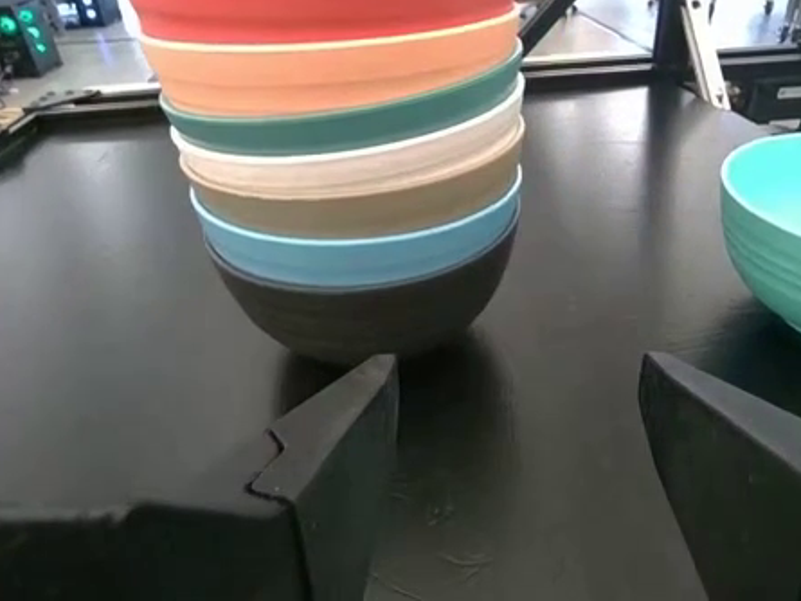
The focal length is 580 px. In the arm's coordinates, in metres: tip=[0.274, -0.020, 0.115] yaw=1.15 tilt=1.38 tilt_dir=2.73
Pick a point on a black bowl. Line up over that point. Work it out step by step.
Black bowl: at (360, 306)
Where the gripper would land: below the image
Error right in the image ≈ -0.052 m
Error up in the image ≈ 0.099 m
Image right, in the arm's axes = (cos(yaw), sin(yaw)) = (cos(1.15), sin(1.15)) = (0.408, 0.913)
Image up, in the arm's axes = (-sin(yaw), cos(yaw)) = (-0.913, 0.408)
Move = error right * image right + error up * image up = -0.052 * (0.408, 0.913) + 0.099 * (-0.913, 0.408) = (-0.112, -0.007) m
Goal = tip + move = (0.274, -0.020) + (-0.112, -0.007) = (0.162, -0.027) m
Length of the move = sqrt((-0.112)^2 + (-0.007)^2) = 0.112 m
Lined up before the move (within 0.02 m)? 0.112 >= 0.02, so no
